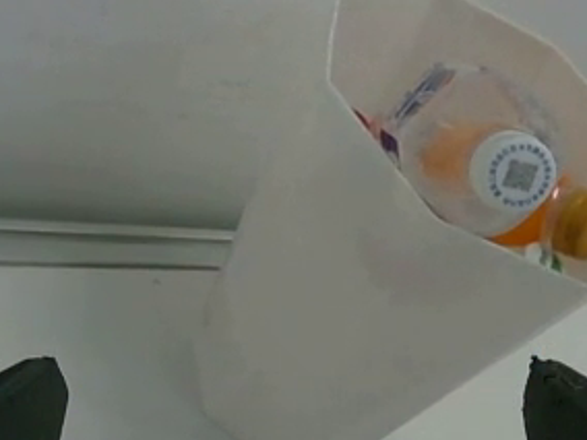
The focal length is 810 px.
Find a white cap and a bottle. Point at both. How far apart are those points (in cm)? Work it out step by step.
White cap: pixel (513, 168), depth: about 31.3 cm
Bottle: pixel (472, 141), depth: about 33.3 cm
Gap in the image plane: about 1.8 cm
Depth gap = 33.3 - 31.3 = 2.0 cm
Distance = sqrt(gap in the image plane^2 + depth gap^2) = sqrt(1.8^2 + 2.0^2) = 2.7 cm
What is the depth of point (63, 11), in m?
0.512
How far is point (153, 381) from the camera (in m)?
0.576
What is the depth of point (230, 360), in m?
0.534
